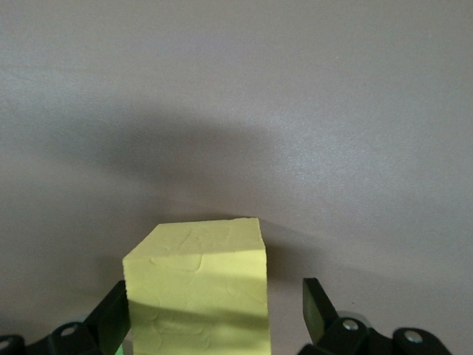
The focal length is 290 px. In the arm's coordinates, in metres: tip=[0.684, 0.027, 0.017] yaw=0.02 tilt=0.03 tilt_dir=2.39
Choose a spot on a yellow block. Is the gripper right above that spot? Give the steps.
Yellow block: at (199, 288)
Where the gripper would land: (219, 282)
Offset right in the image ~ -0.006 m
Offset up in the image ~ 0.016 m (measured in the arm's xy plane; from this camera angle, the point appears below the landing spot)
Image right, in the arm's axes = (cos(yaw), sin(yaw)) = (cos(0.02), sin(0.02)) = (1.000, 0.020)
Image up, in the arm's axes = (-sin(yaw), cos(yaw)) = (-0.020, 1.000)
Move = offset right * image right + offset up * image up = -0.006 * (1.000, 0.020) + 0.016 * (-0.020, 1.000) = (-0.006, 0.016) m
Goal = tip + move = (0.684, 0.027) + (-0.006, 0.016) = (0.678, 0.043) m
Distance to move = sqrt((-0.006)**2 + 0.016**2) = 0.017 m
Lined up (within 0.02 m)? 0.017 < 0.02, so yes
